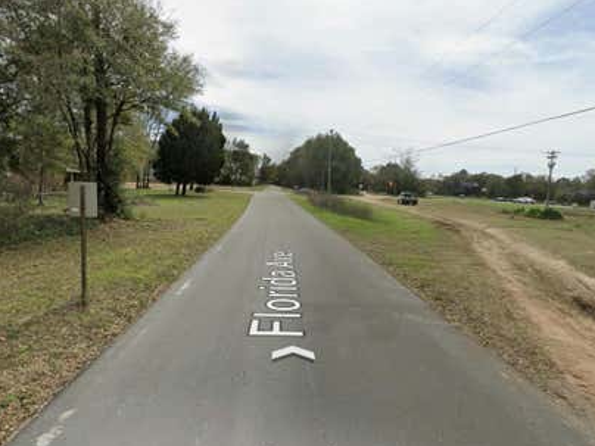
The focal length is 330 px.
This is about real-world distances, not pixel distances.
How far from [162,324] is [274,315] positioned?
5.05ft

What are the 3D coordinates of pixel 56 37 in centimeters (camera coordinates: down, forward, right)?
(-570, 1014, -740)

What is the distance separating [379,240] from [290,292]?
23.1 ft

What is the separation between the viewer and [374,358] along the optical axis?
3798 millimetres

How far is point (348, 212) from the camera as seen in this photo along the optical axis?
901 inches

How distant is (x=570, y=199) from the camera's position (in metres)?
78.7

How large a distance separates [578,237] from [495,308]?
49.2 feet

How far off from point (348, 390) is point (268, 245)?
7426 millimetres

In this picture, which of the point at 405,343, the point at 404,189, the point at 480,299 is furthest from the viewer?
the point at 404,189

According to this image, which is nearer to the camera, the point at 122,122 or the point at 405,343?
the point at 405,343

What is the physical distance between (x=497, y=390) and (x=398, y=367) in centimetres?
92

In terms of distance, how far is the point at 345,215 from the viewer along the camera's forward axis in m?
22.1

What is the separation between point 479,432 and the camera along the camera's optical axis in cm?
268

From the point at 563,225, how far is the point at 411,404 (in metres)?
27.3

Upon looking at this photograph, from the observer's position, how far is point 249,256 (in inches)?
345

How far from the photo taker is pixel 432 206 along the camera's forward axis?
128 ft

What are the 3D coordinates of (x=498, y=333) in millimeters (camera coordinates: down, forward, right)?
(1558, 4753, 2838)

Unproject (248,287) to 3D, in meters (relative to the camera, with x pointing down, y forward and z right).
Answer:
(1.20, 6.23, -0.92)

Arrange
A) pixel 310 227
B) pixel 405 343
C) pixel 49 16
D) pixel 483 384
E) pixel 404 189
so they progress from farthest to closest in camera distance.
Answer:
pixel 404 189, pixel 310 227, pixel 49 16, pixel 405 343, pixel 483 384

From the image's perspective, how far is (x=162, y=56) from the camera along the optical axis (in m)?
13.5

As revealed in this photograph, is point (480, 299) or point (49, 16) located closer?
point (480, 299)

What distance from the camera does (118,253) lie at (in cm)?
879

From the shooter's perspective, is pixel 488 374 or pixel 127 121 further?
pixel 127 121
